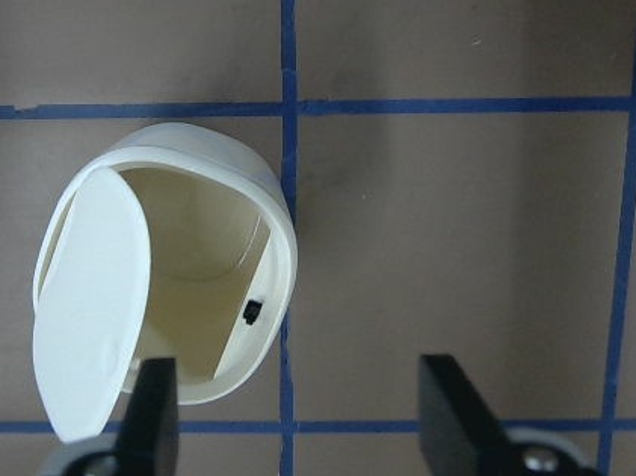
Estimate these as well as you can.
Question: From the jaws, how far left or right is the lid? I need it in centimetres.
Answer: Left: 8.1 centimetres

Question: How far ahead of the fingertips is the lid, measured along the gripper's pointing direction? I need it in centimetres.
Answer: 15.2 centimetres

